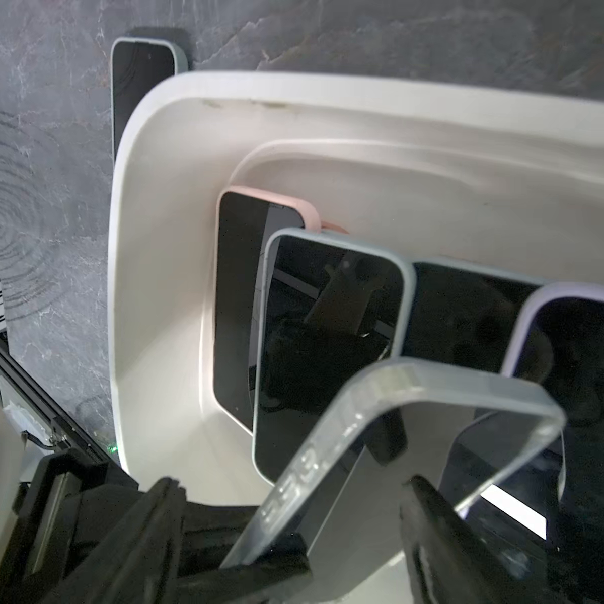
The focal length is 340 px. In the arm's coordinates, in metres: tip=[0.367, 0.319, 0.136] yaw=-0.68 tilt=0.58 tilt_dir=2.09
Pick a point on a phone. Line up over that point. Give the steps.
Phone: pixel (255, 212)
Going straight down, the gripper lands at: (296, 489)
Error right in the picture ≈ -0.079 m
Error up in the picture ≈ 0.069 m
Picture right, in the arm's axes = (cos(yaw), sin(yaw)) = (cos(-0.68), sin(-0.68)) = (0.778, -0.629)
Picture up, in the arm's axes = (-sin(yaw), cos(yaw)) = (0.629, 0.778)
Move = error right * picture right + error up * picture up = -0.079 * (0.778, -0.629) + 0.069 * (0.629, 0.778) = (-0.018, 0.103) m
New position = tip + move = (0.367, 0.319) + (-0.018, 0.103) = (0.349, 0.422) m
Length of the move = sqrt((-0.018)^2 + 0.103^2) = 0.105 m
Lined up to begin with (within 0.02 m)? 0.105 >= 0.02, so no
